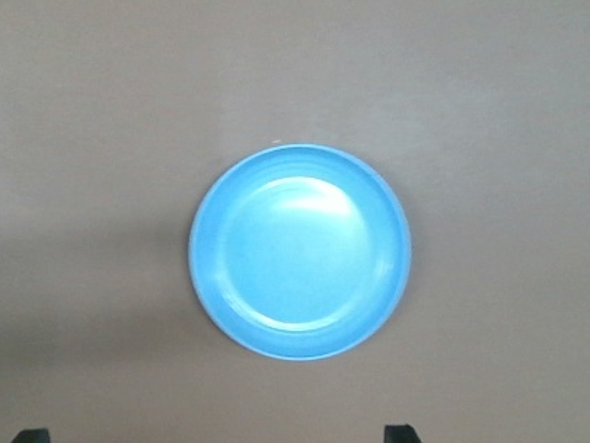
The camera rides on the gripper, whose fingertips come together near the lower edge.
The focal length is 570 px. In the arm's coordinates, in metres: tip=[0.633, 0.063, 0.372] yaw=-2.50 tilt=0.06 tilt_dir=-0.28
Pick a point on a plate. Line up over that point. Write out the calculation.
Plate: pixel (299, 251)
Spot straight below the gripper: (255, 267)
Gap right in the image ~ 0.042 m
Gap up in the image ~ 0.015 m
Image right, in the arm's axes = (cos(yaw), sin(yaw)) = (cos(-2.50), sin(-2.50)) = (-0.801, -0.598)
Image up, in the arm's axes = (-sin(yaw), cos(yaw)) = (0.598, -0.801)
Move = gap right * image right + gap up * image up = 0.042 * (-0.801, -0.598) + 0.015 * (0.598, -0.801) = (-0.025, -0.037) m
Target = tip + move = (0.633, 0.063) + (-0.025, -0.037) = (0.608, 0.026) m
Distance to move = sqrt((-0.025)**2 + (-0.037)**2) = 0.045 m
Lined up to begin with (within 0.02 m)? 0.045 >= 0.02, so no
